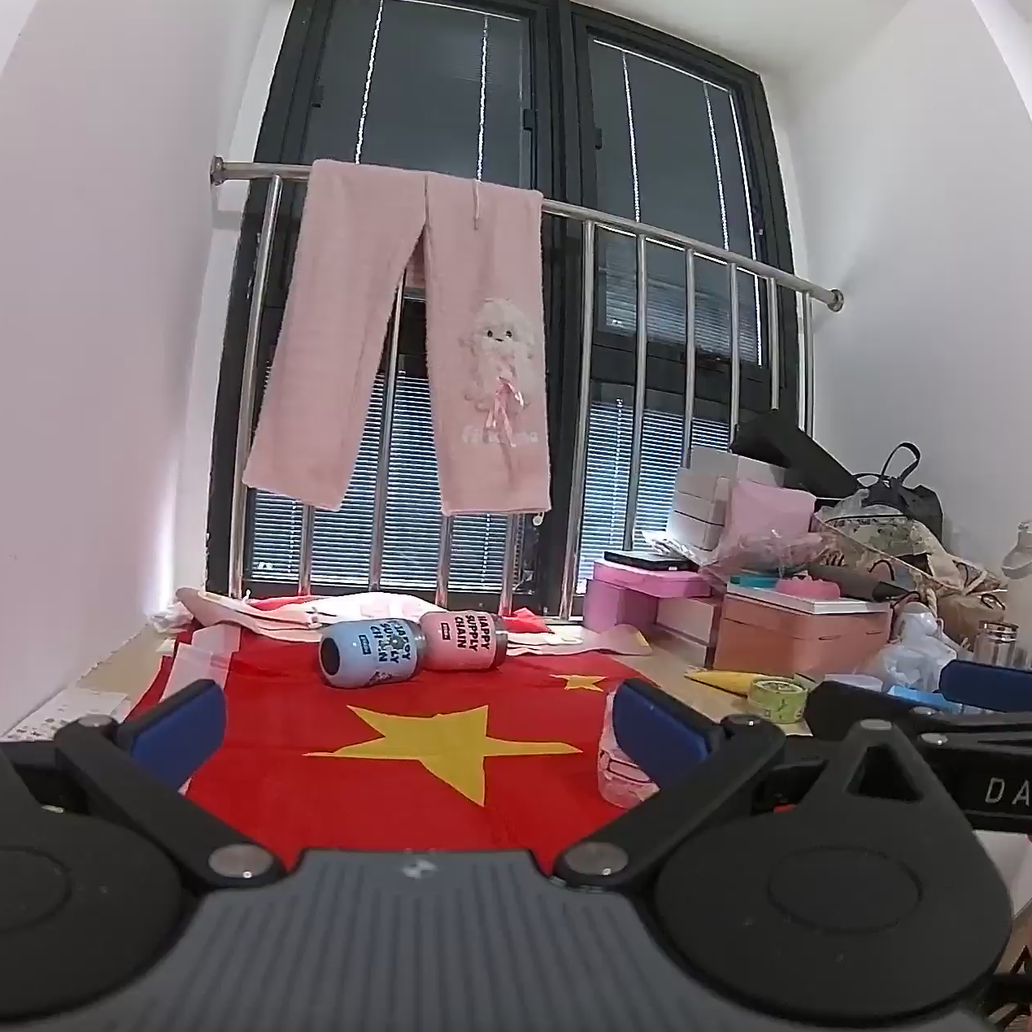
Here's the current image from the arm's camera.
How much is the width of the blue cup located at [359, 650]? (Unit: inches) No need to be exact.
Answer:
3 inches.
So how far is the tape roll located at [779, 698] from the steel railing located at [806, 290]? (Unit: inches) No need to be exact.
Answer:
48 inches.
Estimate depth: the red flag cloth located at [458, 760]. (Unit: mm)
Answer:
522 millimetres.
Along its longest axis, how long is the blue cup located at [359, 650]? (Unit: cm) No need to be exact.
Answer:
13 centimetres.
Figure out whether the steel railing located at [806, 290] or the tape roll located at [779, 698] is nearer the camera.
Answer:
The tape roll.
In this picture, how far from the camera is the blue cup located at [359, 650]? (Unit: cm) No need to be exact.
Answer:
70 centimetres.
